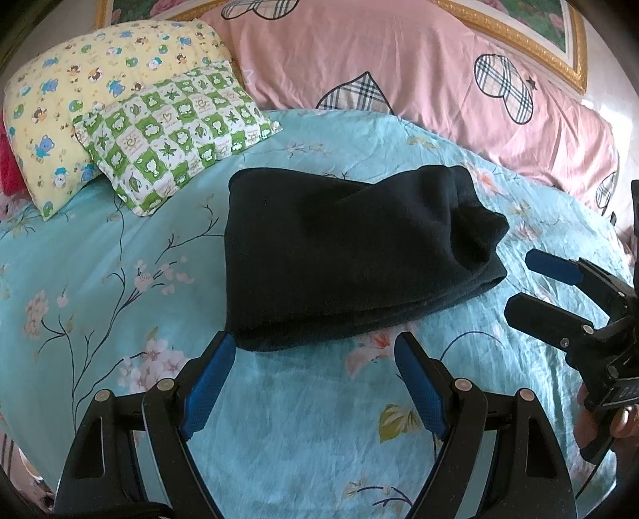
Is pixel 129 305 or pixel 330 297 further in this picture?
pixel 129 305

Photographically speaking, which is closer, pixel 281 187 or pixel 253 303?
pixel 253 303

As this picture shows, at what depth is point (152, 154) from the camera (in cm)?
27.0

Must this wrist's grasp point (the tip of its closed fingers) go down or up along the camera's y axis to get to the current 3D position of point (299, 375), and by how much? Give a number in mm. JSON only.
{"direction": "down", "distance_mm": 36}

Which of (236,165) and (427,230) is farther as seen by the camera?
(236,165)

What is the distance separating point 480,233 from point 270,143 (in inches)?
15.94

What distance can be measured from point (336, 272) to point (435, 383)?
3.45 inches

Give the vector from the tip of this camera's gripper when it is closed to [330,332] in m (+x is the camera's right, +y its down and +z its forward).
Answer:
(0.010, 0.006, 0.021)

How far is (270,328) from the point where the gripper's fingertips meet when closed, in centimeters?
2.4

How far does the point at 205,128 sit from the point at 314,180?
27.2 cm

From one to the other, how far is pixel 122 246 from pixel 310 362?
9.75 inches

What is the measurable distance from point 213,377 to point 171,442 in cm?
4.3

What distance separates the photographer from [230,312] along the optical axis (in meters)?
0.129

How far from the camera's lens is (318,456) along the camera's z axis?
113 millimetres

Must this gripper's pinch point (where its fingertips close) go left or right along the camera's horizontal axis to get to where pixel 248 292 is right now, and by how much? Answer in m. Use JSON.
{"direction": "left", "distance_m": 0.036}

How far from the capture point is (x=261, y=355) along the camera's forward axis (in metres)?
0.159

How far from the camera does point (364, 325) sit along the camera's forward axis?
6.40 inches

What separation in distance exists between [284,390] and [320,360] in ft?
0.107

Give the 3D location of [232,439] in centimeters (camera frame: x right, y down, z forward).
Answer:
(-4.9, 10.3, 11.6)

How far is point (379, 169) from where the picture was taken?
36.7 cm

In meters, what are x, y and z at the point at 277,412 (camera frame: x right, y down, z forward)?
(-0.022, 0.089, 0.132)

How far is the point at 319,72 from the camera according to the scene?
0.418 m

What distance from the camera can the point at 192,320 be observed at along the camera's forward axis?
6.85 inches

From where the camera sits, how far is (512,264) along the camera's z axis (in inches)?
9.56

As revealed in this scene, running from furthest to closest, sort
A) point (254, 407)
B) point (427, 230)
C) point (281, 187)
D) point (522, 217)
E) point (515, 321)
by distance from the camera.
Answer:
point (522, 217), point (281, 187), point (427, 230), point (254, 407), point (515, 321)

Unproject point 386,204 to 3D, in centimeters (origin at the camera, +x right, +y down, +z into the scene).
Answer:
(5.5, -4.8, 17.8)

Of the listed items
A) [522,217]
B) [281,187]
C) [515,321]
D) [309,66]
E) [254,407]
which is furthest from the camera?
[309,66]
